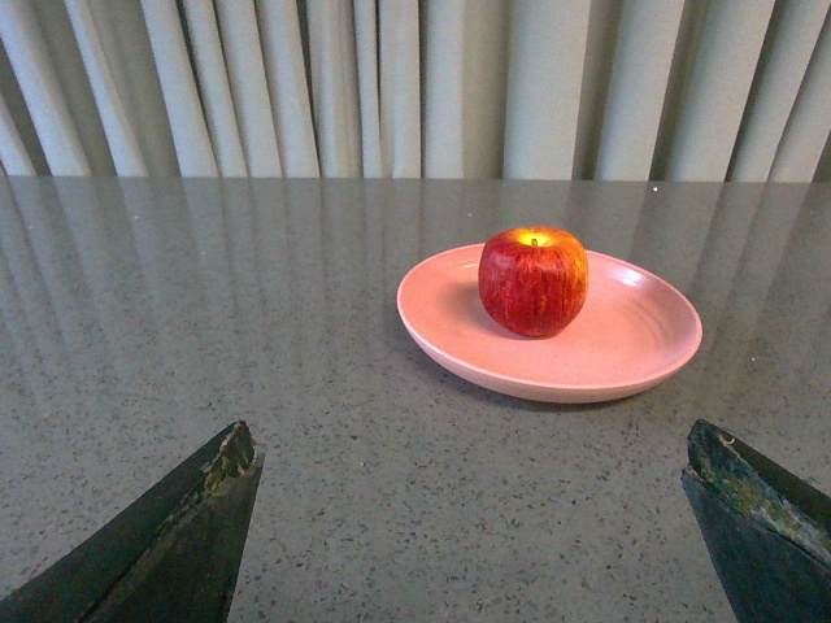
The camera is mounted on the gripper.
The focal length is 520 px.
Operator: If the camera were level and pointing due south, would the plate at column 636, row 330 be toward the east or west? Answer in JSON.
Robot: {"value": "west"}
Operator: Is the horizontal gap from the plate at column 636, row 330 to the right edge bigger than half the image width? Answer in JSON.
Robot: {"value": "no"}
